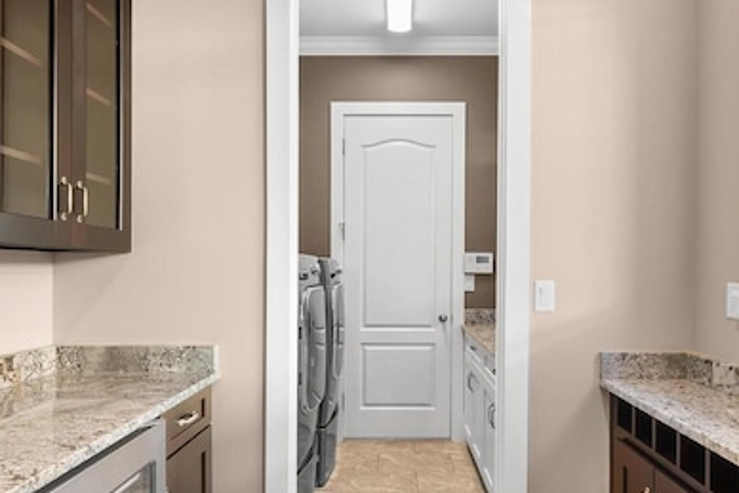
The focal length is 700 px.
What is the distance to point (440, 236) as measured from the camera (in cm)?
480

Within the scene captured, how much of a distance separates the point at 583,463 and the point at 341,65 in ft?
10.9

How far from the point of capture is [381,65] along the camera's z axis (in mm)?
4870

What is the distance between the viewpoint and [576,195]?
96.0 inches

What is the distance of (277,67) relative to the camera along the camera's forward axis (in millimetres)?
2474

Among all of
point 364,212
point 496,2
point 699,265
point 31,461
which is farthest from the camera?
point 364,212

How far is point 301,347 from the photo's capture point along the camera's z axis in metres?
3.20

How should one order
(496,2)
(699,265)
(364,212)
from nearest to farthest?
(699,265) < (496,2) < (364,212)

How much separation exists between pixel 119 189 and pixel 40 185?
539 millimetres

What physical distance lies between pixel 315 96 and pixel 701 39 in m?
2.93

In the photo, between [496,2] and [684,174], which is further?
[496,2]

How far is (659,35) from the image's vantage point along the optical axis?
2439mm

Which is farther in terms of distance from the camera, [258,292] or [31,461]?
[258,292]

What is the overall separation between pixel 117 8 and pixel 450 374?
3223mm

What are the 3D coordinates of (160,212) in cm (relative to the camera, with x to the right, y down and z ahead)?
(-73, -12, 251)

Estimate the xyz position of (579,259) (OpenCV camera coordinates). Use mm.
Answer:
(748, 48, 2438)

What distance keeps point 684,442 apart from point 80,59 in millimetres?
1971

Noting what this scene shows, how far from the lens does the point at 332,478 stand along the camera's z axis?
4.00 m

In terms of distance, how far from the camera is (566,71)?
2444 mm

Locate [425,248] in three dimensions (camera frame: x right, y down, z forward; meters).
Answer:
(0.39, 0.02, 4.80)

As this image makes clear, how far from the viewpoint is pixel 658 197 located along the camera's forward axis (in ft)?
7.97

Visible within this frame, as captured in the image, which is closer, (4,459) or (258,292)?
(4,459)

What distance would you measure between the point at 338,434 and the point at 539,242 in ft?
8.65
